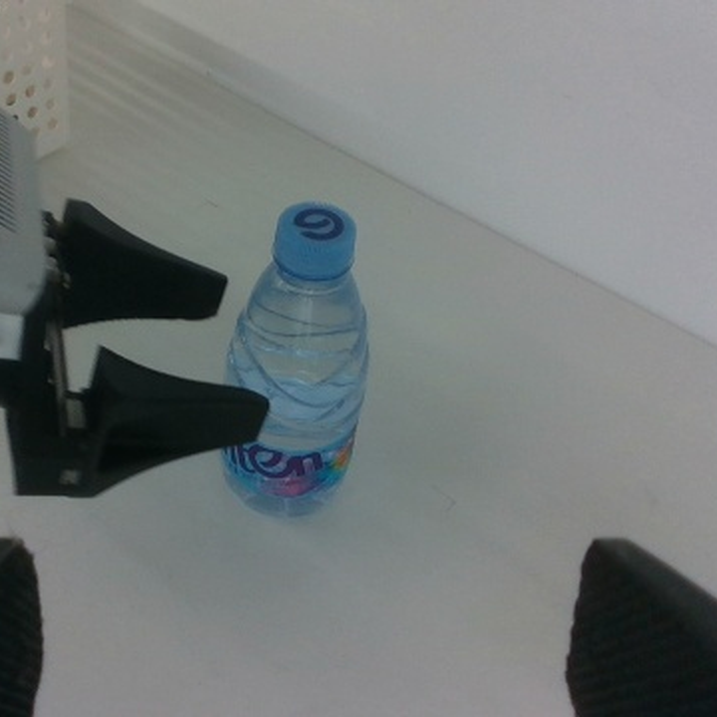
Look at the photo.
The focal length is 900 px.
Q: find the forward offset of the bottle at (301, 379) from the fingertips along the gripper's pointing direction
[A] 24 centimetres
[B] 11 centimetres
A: A
